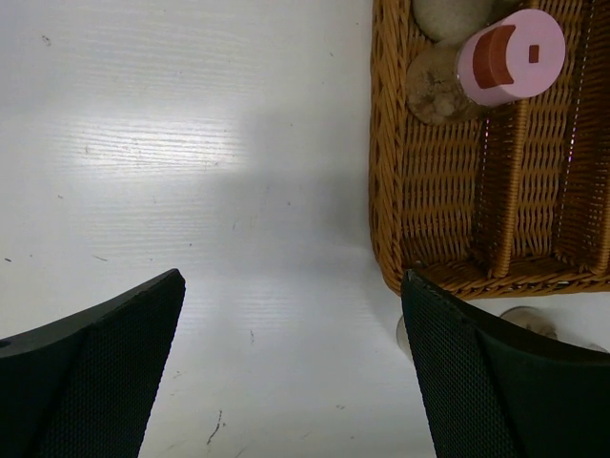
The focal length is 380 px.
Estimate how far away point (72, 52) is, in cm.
27.7
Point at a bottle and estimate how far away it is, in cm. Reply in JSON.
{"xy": [511, 61], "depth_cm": 20.6}
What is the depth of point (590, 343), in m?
0.399
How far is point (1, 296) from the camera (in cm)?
30.8
